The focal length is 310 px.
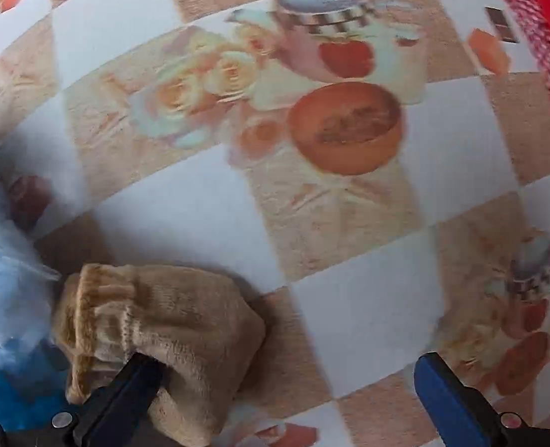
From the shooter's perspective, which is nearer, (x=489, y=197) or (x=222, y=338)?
(x=222, y=338)

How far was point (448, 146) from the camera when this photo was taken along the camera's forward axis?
126 mm

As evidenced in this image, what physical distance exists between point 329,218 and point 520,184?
0.113m

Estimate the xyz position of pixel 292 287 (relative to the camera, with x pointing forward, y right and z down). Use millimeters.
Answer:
(126, 7, 26)

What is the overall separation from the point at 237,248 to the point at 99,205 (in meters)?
0.065

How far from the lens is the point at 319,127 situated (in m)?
0.124

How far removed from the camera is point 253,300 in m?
0.125

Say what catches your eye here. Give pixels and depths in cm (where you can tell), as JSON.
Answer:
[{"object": "blue cloth", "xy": [3, 400]}, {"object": "tan plush sock", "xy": [164, 324], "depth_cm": 9.4}]

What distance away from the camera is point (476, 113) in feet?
0.414

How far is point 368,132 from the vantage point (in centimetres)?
12.5

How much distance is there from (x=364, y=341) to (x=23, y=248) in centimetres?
15.0

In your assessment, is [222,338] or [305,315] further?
[305,315]

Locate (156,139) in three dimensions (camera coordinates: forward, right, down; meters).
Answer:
(0.120, -0.050, -0.036)

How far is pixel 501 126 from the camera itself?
0.127 m

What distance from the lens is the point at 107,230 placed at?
0.121 m

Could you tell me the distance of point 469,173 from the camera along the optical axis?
0.127 metres

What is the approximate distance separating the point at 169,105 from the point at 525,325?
22.4cm
